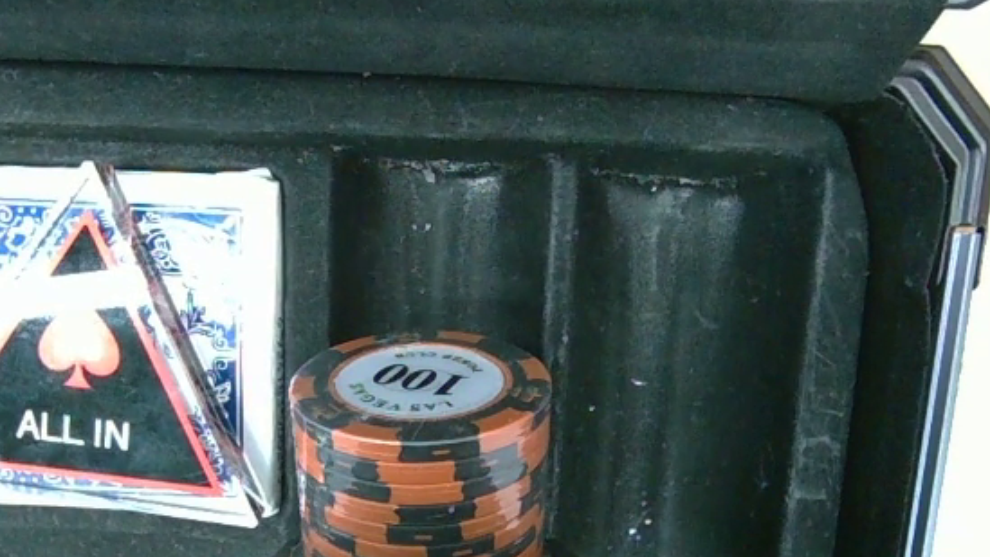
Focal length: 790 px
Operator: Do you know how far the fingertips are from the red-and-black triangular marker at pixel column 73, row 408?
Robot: It measures 2.8 inches.
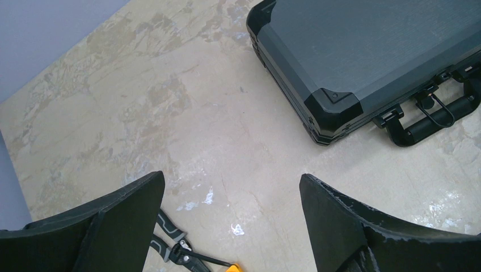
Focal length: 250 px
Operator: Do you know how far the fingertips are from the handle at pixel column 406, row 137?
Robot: It measures 12.0 inches.
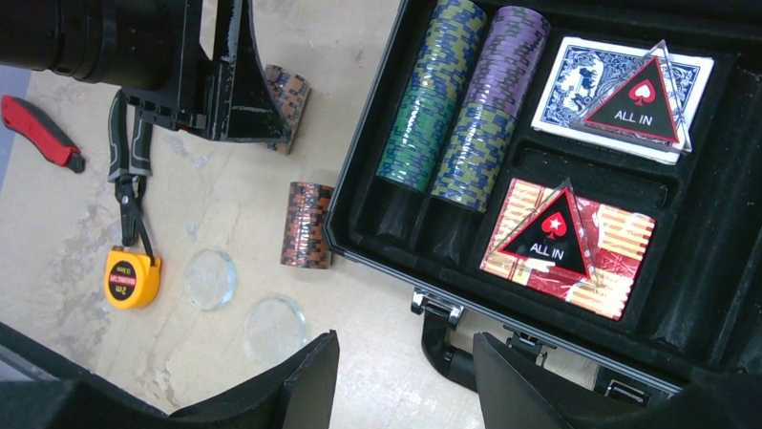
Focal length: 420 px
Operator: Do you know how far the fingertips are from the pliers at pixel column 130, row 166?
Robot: It measures 17.0 inches.
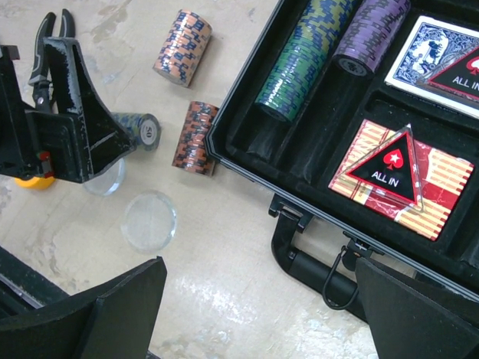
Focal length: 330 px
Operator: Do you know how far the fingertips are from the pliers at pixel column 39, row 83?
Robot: It measures 17.2 inches.
